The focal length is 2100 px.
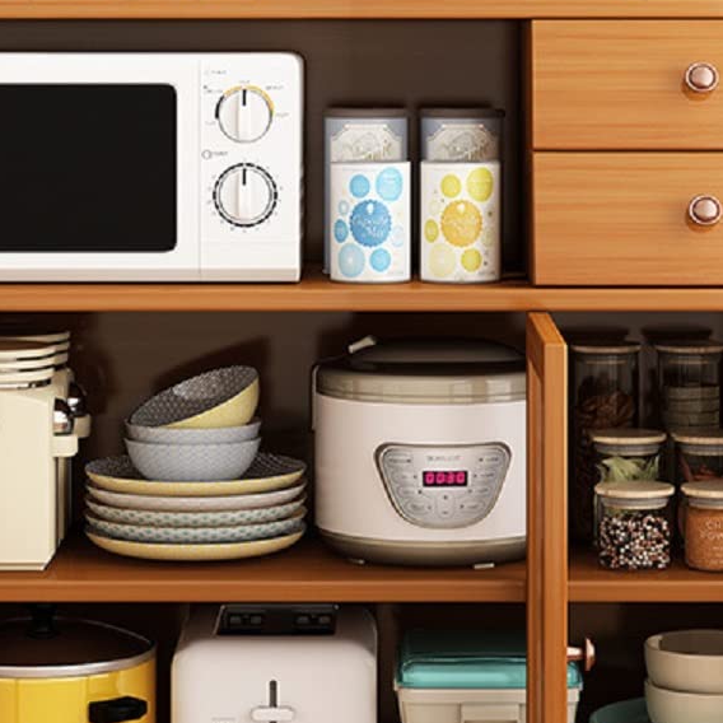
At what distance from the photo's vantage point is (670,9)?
253 cm

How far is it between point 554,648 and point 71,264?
74cm

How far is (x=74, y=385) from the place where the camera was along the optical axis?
2.74 metres

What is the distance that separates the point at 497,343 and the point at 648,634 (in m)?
0.49

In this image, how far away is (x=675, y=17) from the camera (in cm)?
254

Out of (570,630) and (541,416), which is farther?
(570,630)

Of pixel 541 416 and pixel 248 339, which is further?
pixel 248 339

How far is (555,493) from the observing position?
2.38 m

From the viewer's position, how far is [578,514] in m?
2.82

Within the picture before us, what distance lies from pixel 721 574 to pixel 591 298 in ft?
1.27

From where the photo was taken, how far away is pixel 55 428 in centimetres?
263

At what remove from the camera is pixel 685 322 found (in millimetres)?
2920

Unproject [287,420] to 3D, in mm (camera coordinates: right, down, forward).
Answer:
(-104, 83, 2942)

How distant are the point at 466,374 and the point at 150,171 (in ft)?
1.54

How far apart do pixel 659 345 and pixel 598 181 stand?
38 centimetres

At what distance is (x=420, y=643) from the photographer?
2.77m

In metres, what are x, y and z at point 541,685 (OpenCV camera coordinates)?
(0.21, 0.38, 2.44)

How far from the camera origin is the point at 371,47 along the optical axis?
9.50 feet

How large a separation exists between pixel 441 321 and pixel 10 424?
668 millimetres

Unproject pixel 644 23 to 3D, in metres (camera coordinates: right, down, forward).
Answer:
(0.34, -0.41, 2.54)
